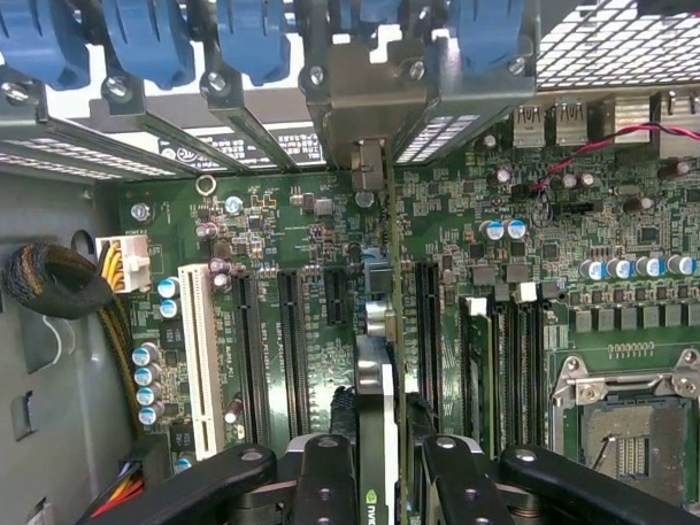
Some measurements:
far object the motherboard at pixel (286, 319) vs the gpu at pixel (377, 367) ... The motherboard.
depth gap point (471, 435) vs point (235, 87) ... 116 mm.
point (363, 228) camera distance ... 203 mm.
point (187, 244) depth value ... 203 mm.
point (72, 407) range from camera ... 174 mm.
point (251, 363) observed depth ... 207 mm.
